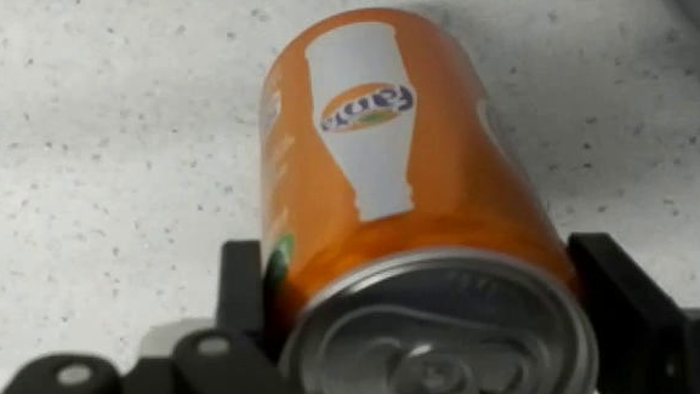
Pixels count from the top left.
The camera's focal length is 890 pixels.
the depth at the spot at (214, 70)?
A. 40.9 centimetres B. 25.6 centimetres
B.
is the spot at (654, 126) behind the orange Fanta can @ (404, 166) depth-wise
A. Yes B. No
A.
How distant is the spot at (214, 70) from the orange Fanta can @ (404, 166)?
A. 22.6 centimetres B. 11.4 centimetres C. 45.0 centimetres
B.
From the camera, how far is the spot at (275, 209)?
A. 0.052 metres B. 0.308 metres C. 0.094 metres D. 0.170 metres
D.
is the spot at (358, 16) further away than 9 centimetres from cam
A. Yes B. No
A.
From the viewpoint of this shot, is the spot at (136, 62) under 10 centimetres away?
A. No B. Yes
A.
